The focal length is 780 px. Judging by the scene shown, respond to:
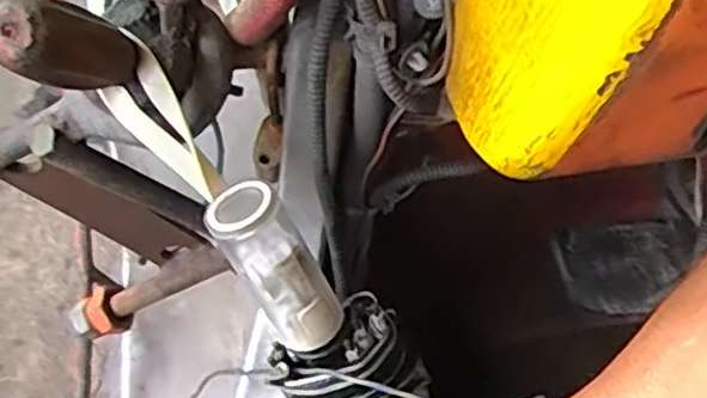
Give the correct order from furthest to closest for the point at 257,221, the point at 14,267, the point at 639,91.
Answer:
1. the point at 14,267
2. the point at 257,221
3. the point at 639,91

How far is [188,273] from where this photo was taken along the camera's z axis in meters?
0.48

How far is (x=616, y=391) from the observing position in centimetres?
24.7

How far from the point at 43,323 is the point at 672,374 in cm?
123.1

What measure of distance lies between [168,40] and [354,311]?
0.507 ft

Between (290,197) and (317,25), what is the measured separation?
3.91 inches

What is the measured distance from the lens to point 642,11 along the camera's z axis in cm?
17.1

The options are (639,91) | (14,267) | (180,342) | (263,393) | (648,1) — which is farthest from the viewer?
(14,267)

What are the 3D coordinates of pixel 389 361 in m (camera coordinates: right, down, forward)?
(0.017, 0.078, 0.376)

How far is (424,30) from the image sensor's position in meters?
0.33

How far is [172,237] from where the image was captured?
18.24 inches

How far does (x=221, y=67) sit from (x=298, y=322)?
11.5 centimetres

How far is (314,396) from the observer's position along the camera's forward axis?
1.201 ft

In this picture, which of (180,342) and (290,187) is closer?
(290,187)

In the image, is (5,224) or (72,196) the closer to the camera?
(72,196)

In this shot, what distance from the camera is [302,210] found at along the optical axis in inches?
15.30

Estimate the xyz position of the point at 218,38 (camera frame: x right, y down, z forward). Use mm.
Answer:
(-56, -66, 322)

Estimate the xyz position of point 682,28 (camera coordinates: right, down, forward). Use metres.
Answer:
(0.072, -0.037, 0.172)

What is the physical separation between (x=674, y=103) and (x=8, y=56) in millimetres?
194

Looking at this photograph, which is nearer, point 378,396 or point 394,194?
point 378,396

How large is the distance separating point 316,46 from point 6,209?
4.140ft

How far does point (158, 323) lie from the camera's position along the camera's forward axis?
0.71 meters

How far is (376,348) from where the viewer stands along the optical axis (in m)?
0.37
